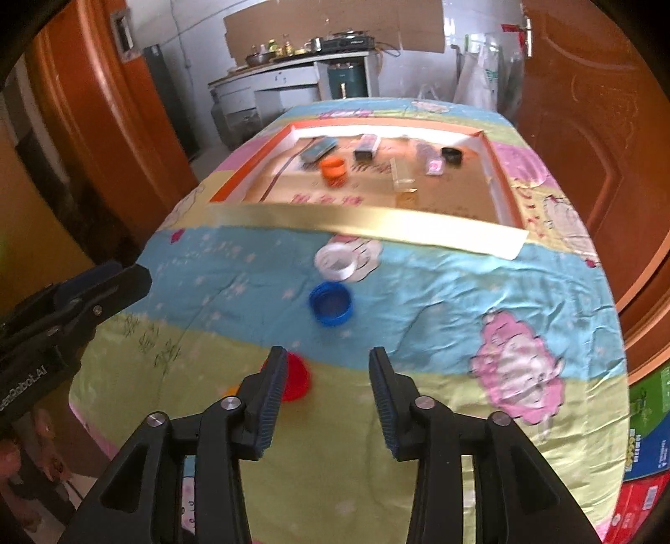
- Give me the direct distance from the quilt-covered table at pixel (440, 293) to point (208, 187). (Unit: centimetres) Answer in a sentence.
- That's roughly 33.1 cm.
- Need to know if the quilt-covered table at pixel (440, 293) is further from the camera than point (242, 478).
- yep
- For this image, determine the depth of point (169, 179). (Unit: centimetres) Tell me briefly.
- Roughly 29.9 cm from the viewpoint.
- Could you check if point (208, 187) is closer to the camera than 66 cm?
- yep
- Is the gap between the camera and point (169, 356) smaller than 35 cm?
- yep
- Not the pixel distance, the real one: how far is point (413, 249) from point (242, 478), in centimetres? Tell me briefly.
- 20.6 cm or so.
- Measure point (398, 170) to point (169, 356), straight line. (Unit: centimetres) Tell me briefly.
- Roughly 27.3 cm in a straight line.
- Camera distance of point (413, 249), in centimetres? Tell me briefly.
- Maybe 19.8 cm.
